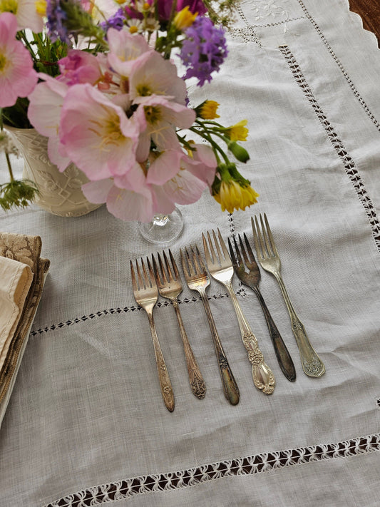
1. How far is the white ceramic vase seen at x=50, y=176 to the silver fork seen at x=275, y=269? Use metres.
about 0.233 metres
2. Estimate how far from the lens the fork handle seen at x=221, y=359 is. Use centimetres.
about 61.7 centimetres
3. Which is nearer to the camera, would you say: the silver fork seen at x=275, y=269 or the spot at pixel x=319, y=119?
the silver fork seen at x=275, y=269
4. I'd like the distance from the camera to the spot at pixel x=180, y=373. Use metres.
about 0.619 metres
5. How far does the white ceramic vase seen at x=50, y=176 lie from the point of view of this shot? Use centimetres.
about 64.2 centimetres
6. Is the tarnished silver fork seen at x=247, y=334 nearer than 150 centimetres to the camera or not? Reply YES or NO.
YES
